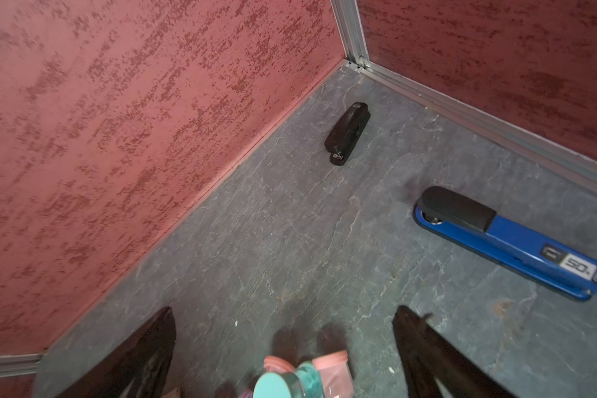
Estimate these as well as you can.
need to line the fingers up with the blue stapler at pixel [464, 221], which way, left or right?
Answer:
Right
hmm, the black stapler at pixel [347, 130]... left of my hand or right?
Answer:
Right
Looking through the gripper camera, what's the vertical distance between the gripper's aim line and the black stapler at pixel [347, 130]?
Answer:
Up by 0.013 metres
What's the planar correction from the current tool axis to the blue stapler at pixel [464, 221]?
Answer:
Right by 0.187 metres; down by 0.036 metres
